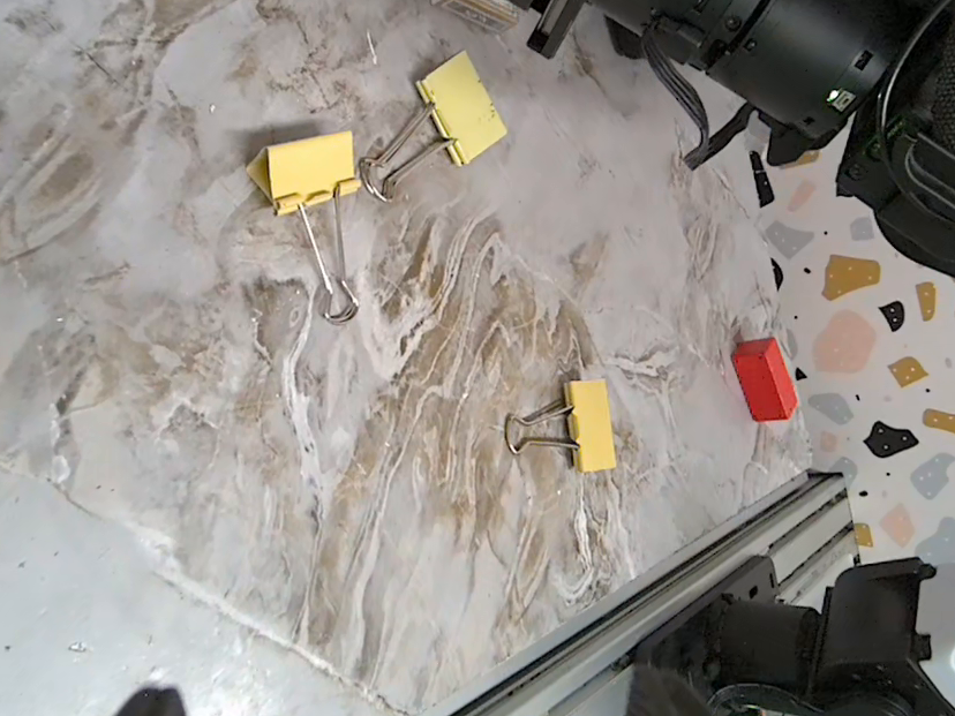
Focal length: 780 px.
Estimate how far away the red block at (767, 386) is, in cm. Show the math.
Actual span ≈ 6.7 cm
Endpoints: (751, 340), (780, 420)
Span in pixels = √((780 − 751)² + (420 − 340)²) = 85 px
Depth = focal length × actual span ÷ span in pixels = 780 × 6.7 ÷ 85 = 61.5 cm
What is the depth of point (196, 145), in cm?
32.5
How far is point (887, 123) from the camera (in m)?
0.277
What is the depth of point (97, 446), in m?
0.276
